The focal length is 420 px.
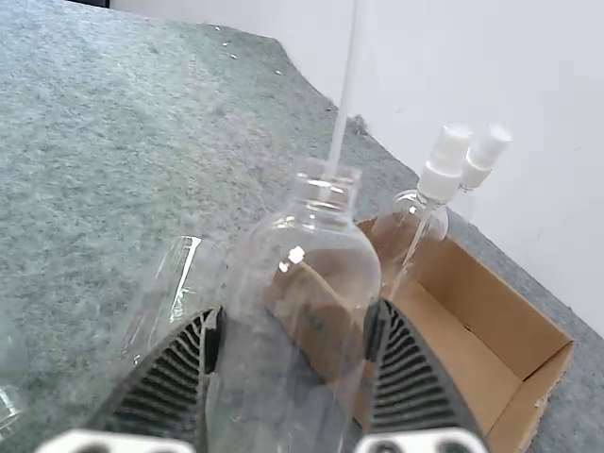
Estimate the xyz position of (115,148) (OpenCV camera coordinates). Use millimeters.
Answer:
(-160, -64, 349)

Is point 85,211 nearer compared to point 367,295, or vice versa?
point 367,295

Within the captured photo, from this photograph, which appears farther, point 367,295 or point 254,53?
point 254,53

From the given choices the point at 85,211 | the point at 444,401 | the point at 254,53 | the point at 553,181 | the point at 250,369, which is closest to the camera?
the point at 444,401

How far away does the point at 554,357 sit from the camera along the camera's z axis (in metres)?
0.310

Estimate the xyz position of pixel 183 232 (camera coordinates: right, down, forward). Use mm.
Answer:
(-92, 4, 308)

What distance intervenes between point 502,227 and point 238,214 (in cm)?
30.7

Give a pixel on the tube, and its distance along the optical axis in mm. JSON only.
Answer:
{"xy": [344, 94], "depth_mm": 615}

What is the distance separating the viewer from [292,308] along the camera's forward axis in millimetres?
127

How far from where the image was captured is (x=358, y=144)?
556mm

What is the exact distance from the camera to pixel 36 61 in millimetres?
398

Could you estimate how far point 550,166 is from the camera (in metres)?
0.437

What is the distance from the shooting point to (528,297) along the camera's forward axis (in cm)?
43.1

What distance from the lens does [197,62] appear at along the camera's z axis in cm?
55.0

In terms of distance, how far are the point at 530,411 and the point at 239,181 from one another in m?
0.280

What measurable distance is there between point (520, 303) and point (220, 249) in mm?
225

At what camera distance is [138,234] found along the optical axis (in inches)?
11.37

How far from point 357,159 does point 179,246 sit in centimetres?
28.7
